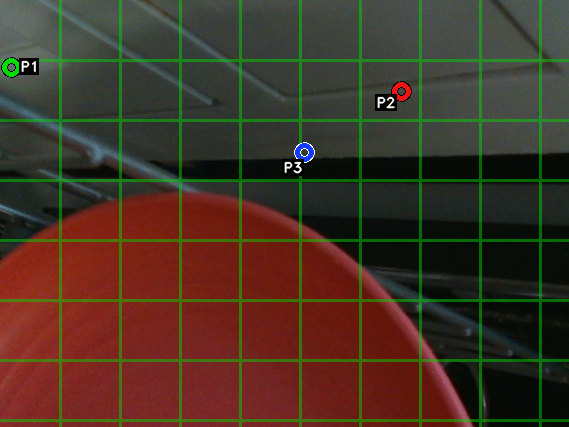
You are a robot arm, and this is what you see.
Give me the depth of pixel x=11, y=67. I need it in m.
0.402
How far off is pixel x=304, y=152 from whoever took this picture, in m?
0.402
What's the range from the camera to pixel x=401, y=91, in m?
0.291
